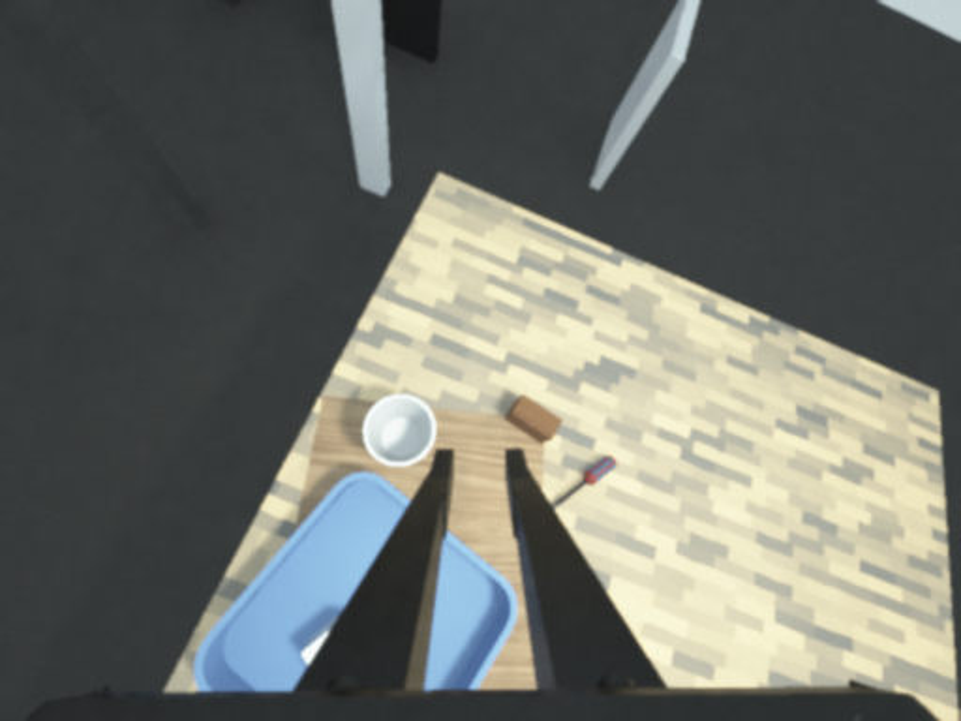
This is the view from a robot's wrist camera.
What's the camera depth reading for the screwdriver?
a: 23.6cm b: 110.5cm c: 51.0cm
c
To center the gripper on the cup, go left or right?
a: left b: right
a
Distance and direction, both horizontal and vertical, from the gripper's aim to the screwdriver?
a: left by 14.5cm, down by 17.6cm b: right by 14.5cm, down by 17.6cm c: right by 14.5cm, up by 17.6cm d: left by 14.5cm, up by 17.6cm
b
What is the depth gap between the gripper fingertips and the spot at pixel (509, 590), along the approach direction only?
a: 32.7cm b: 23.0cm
b
